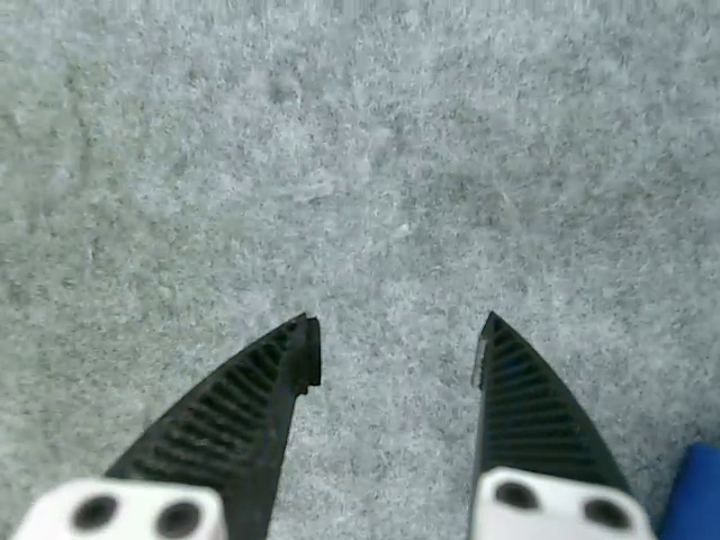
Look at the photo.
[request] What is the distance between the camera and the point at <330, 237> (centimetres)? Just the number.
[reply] 17.3
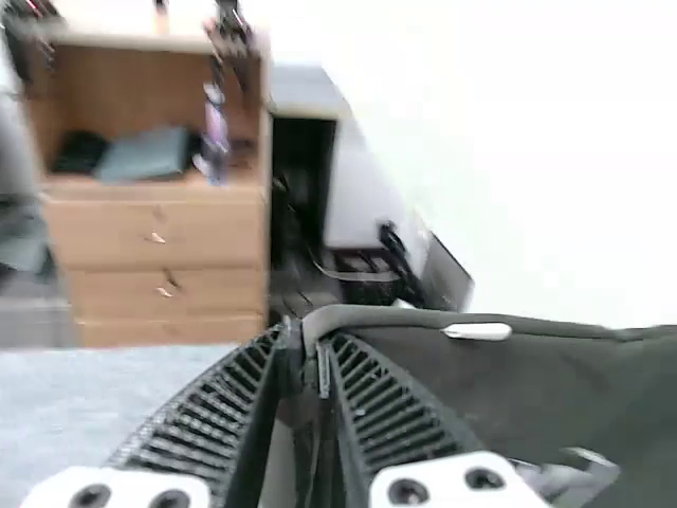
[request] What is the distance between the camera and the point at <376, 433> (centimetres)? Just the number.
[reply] 8.5
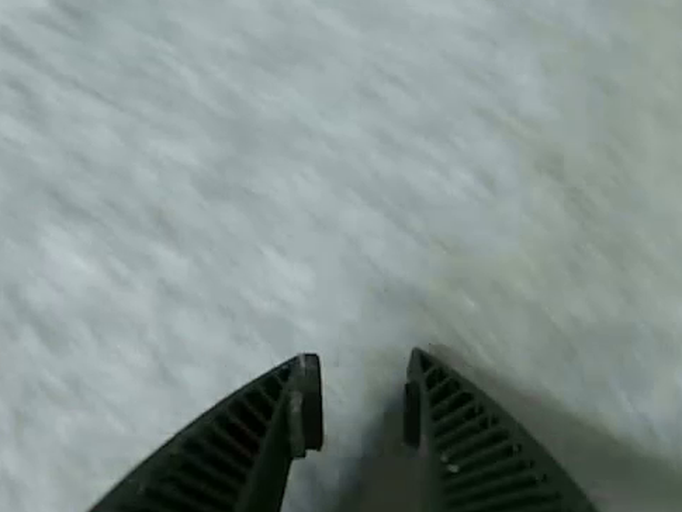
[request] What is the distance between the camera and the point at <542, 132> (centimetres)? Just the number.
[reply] 17.3
